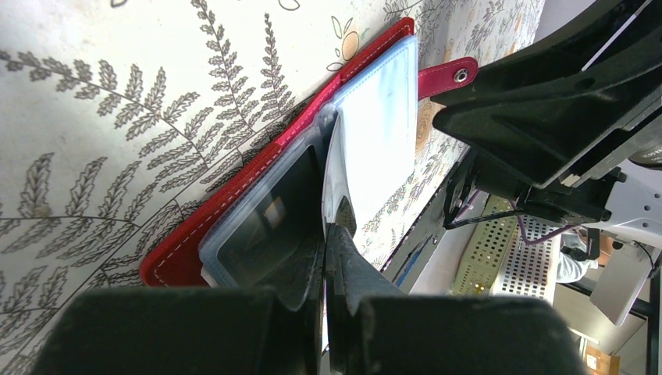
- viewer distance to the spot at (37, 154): 7 cm
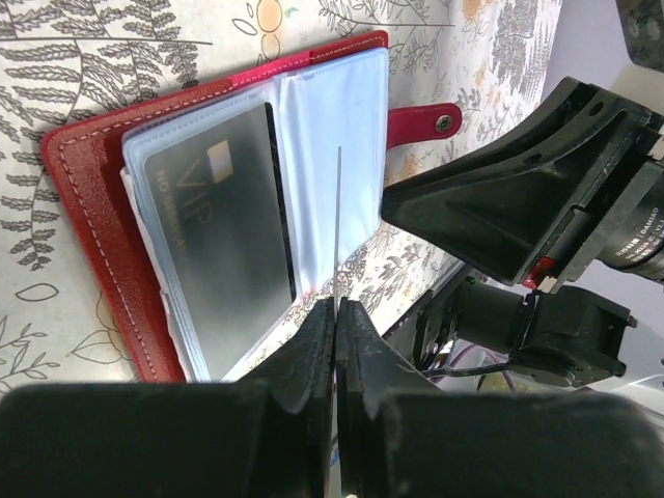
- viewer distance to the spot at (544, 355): 39 cm
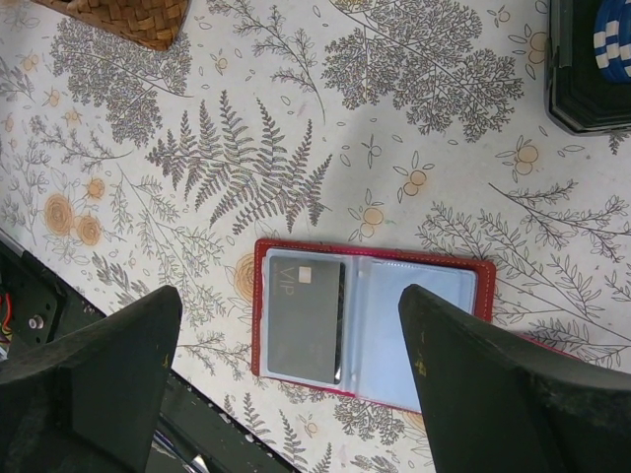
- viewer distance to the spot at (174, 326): 14 cm
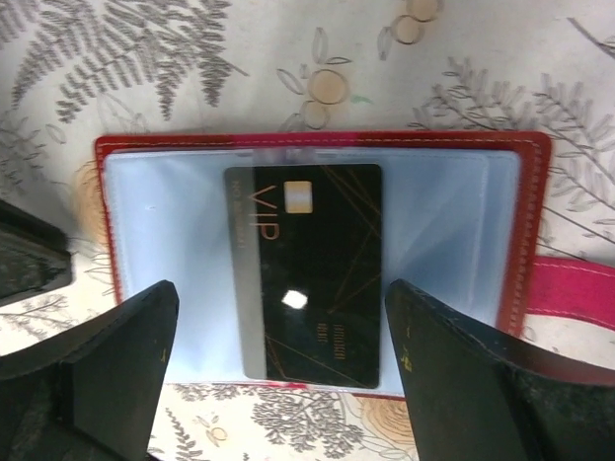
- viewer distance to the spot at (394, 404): 18 cm
